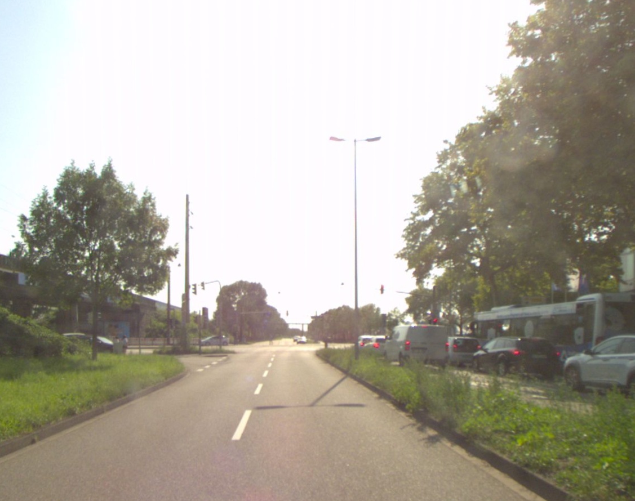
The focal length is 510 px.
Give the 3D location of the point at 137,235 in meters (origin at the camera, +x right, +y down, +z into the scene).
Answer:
(-7.24, -0.59, 20.02)

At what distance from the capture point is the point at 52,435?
7.47 meters

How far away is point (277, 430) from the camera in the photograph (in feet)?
27.7

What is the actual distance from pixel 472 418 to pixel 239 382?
1099cm

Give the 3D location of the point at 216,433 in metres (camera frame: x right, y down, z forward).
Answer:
(-1.74, 3.07, 8.13)

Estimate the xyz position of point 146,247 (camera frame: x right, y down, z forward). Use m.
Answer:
(-7.63, -0.13, 22.15)

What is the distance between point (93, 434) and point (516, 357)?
48.0 feet

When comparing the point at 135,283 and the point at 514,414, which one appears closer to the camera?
the point at 514,414

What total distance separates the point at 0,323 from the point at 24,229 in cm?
392

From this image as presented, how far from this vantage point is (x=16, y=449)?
21.0ft

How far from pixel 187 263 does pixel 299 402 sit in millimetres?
31277

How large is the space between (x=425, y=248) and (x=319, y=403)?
27838 millimetres

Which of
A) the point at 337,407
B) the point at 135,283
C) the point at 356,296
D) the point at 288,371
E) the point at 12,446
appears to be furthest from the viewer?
the point at 356,296

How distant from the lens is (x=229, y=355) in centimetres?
3622

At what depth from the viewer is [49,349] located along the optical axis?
20132 mm

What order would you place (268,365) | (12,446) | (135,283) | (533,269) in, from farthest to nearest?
(533,269), (268,365), (135,283), (12,446)

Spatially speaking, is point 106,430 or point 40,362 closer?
point 106,430

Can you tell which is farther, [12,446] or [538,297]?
[538,297]

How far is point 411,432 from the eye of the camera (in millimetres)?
8419

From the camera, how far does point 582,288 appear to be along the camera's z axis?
58.8 meters

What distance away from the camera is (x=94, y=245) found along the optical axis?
23.4m

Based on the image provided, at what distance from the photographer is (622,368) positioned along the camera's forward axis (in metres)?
12.3

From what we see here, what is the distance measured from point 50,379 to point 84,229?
953 cm
